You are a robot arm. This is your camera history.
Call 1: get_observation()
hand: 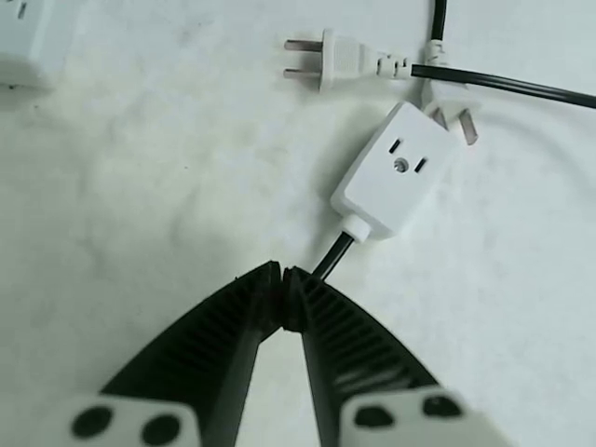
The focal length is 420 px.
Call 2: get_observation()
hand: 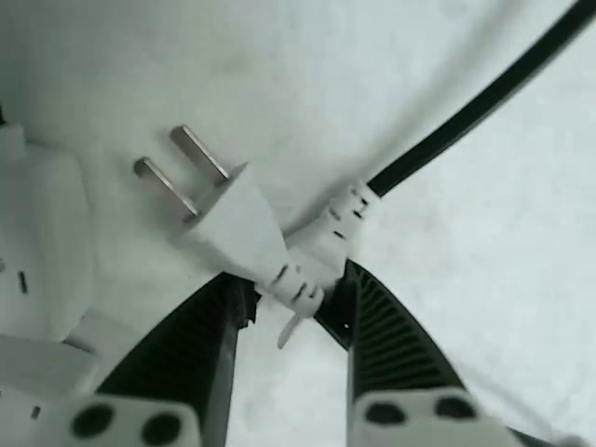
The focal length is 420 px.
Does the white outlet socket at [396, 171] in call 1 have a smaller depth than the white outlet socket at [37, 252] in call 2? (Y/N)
N
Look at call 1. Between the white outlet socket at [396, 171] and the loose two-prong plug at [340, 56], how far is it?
around 6.1cm
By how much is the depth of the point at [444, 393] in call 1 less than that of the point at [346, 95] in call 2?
2.2cm
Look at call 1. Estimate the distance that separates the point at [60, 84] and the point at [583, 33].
around 24.9cm
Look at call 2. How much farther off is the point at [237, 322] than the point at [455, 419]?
around 3.8cm
